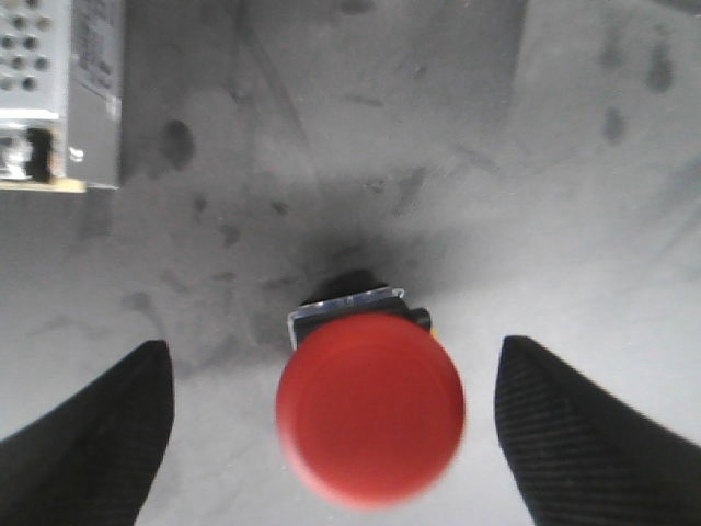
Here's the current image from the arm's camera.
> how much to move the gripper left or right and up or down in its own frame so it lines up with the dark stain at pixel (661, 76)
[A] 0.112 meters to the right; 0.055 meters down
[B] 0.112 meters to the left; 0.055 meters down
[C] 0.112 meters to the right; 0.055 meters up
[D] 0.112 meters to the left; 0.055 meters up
C
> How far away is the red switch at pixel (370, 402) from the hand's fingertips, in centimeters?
1.3 centimeters
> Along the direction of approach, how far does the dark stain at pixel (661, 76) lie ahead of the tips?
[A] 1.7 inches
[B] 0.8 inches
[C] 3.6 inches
C
